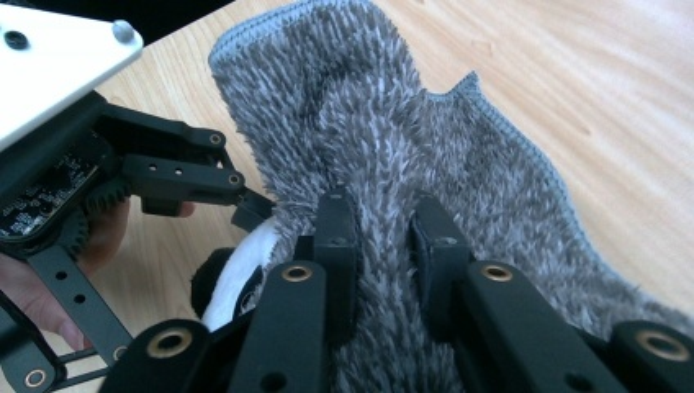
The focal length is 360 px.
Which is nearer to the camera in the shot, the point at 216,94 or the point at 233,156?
the point at 233,156

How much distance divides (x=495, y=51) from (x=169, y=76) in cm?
28.1

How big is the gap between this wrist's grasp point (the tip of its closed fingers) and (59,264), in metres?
0.109

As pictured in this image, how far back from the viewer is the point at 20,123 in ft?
0.311

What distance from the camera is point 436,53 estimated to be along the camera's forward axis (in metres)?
0.282

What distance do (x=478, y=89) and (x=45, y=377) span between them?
0.259m

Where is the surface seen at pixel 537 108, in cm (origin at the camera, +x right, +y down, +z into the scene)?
(13.2, -6.0, 24.5)

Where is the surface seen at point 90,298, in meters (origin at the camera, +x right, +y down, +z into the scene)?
(-0.087, 0.035, 0.120)

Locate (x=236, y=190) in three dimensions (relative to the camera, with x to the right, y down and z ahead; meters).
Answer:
(-0.050, -0.002, 0.161)

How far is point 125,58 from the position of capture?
0.339 ft

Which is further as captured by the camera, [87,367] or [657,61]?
[657,61]

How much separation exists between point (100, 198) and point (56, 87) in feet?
0.183

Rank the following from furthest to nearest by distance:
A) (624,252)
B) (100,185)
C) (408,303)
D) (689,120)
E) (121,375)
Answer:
(689,120)
(624,252)
(100,185)
(408,303)
(121,375)

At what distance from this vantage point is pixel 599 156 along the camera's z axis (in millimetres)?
222

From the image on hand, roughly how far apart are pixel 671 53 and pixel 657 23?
0.030m

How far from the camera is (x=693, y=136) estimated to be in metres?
0.218

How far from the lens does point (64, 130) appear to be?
0.110 m

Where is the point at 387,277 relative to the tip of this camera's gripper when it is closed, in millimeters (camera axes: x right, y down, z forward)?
(0, 12, -32)

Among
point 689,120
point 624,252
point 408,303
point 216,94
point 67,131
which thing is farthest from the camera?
point 216,94

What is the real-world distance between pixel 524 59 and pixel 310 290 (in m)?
0.273

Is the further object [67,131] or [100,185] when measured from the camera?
[100,185]

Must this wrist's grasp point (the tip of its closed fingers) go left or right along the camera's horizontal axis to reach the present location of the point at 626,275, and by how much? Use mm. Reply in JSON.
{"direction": "right", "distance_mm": 142}

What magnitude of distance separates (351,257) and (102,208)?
12.2cm

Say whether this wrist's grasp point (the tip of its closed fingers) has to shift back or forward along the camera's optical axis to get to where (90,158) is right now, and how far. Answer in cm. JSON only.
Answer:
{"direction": "forward", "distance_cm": 2.2}

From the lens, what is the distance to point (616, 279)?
17.6cm

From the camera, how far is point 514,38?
0.905 feet

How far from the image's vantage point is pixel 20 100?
3.74 inches
